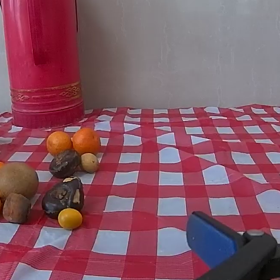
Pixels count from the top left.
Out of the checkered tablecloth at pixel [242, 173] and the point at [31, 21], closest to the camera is the checkered tablecloth at pixel [242, 173].
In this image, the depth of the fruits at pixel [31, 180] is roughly 12 inches.
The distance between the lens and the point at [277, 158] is 16 inches.
